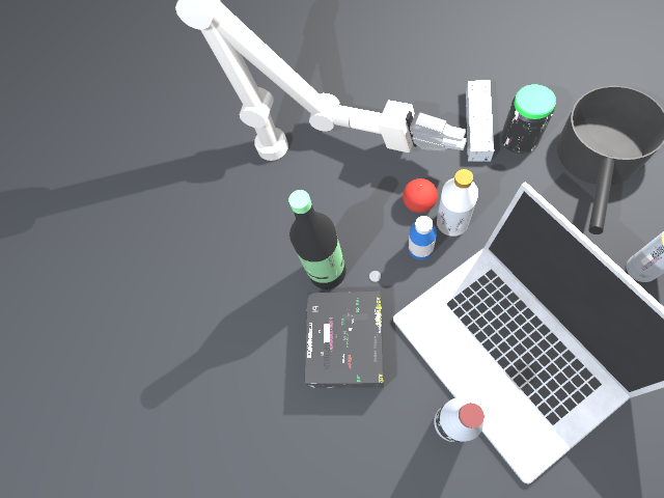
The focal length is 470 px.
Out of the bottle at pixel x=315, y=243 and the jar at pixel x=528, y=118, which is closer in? bottle
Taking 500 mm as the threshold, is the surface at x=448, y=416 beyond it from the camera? yes
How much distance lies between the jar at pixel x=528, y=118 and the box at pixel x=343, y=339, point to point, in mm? 542
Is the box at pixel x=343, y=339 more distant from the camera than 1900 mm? no
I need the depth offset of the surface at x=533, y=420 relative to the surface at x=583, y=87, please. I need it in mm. -253
